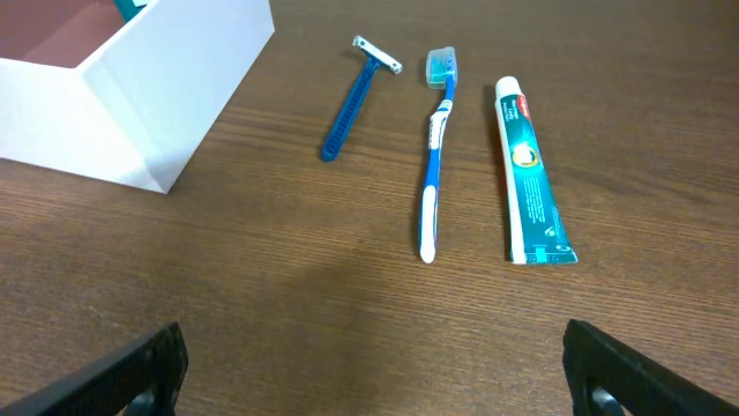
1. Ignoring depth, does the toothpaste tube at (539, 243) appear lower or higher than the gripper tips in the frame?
In the frame, the toothpaste tube at (539, 243) appears higher than the gripper tips.
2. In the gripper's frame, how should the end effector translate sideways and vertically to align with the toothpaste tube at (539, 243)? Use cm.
To line the gripper up with the toothpaste tube at (539, 243) in its own frame, it should move 9.7 cm to the right and 3.5 cm down.
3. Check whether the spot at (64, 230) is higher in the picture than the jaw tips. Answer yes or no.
Yes.
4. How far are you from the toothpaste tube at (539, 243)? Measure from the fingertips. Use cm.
The fingertips are 15.2 cm from the toothpaste tube at (539, 243).
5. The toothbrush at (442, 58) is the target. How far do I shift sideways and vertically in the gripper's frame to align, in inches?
The in-plane displacement from the gripper axis to the toothbrush at (442, 58) amounts to 2.4 in to the right and 2.2 in up.
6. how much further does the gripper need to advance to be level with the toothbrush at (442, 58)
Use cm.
Around 25.1 cm forward.
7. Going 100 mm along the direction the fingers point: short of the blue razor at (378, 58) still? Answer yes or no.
Yes
